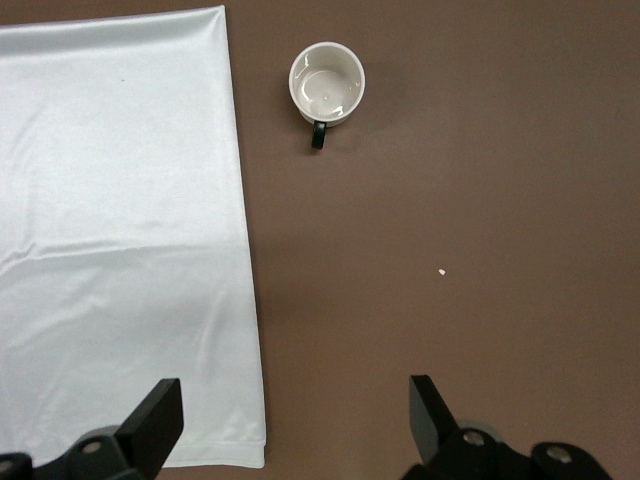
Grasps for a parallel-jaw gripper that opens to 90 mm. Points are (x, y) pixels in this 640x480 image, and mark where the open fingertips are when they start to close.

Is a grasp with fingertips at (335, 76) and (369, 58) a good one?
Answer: Yes

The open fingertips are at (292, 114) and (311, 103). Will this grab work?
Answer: Yes

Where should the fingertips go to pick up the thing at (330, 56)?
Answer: [[304, 44], [332, 73]]

